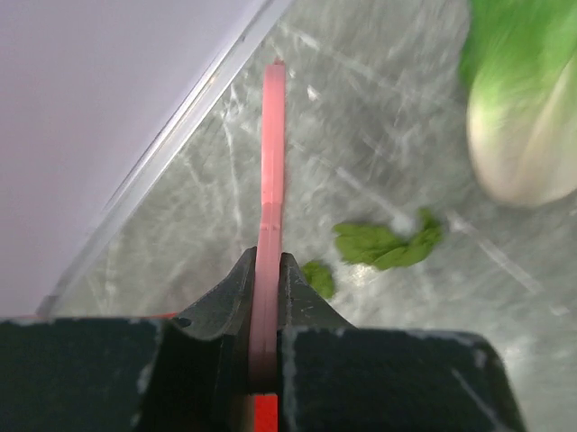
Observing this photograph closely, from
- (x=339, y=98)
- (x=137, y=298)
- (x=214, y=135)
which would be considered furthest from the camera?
(x=137, y=298)

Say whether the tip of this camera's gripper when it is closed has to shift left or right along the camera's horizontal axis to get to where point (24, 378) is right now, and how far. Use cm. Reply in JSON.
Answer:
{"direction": "left", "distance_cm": 1.8}

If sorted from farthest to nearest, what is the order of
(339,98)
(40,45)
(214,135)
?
(214,135)
(339,98)
(40,45)

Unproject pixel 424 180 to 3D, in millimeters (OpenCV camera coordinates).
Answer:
(129, -36, 332)

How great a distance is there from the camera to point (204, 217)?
0.427m

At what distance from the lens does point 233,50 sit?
1.360 feet

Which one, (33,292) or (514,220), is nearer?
(514,220)

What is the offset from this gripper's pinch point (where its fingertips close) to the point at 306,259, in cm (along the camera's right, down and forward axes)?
(2.6, 2.6, 22.7)

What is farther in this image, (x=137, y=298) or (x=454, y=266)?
(x=137, y=298)

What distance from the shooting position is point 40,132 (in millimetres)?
341

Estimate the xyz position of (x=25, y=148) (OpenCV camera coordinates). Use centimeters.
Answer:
(-25.7, -6.8, 34.2)

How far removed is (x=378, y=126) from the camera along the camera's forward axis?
1.145ft

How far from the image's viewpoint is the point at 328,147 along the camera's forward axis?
0.368 metres

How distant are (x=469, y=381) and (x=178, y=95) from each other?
45.5 centimetres

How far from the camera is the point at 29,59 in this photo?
288 millimetres

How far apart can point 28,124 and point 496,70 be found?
397 mm

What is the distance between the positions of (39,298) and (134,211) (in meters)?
0.228

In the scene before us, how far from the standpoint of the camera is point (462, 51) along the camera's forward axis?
0.320m

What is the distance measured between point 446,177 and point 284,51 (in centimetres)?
22.0

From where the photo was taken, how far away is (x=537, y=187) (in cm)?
24.1

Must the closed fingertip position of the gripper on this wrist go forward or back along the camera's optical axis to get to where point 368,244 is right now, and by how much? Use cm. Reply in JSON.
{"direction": "forward", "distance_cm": 18.9}

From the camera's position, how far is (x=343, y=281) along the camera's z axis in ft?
1.183

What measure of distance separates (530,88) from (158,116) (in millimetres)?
380

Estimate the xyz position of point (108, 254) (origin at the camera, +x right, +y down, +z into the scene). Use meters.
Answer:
(-0.248, 0.050, 0.487)

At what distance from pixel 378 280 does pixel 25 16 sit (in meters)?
0.368

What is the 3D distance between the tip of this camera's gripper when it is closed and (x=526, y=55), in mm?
216

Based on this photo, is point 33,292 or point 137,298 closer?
point 137,298
